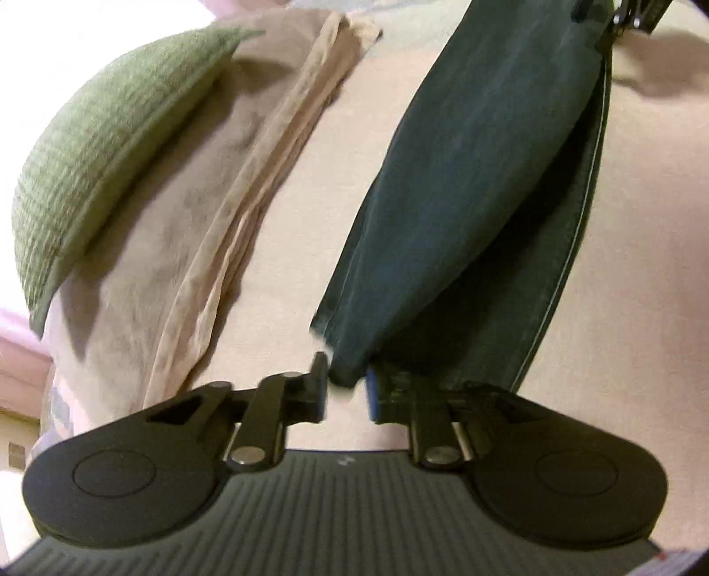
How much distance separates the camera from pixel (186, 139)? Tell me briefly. Pixel (186, 139) lies at roughly 0.349 m from the camera.
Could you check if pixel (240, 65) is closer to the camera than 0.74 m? yep
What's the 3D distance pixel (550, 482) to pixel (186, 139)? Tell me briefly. The distance separating pixel (550, 482) and pixel (186, 139) is roughly 0.458 m.
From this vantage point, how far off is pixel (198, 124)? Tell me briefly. Pixel (198, 124) sits 0.354 m from the camera.
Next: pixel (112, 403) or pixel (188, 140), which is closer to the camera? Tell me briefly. Of pixel (188, 140) and pixel (112, 403), the one nearer the lens is pixel (112, 403).
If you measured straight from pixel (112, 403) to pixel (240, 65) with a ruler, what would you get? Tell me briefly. The real-world distance between pixel (112, 403) and pixel (240, 65) is approximately 0.480 m.
